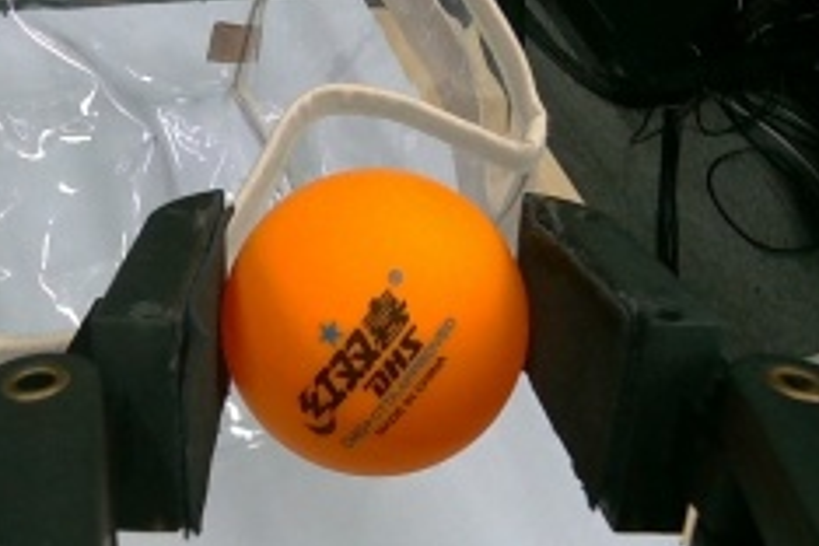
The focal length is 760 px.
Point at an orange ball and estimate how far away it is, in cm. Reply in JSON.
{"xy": [376, 299], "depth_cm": 8.6}
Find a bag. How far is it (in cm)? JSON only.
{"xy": [103, 1], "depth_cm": 46.0}
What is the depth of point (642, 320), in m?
0.07
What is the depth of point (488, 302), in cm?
8.9
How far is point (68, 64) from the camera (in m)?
0.42
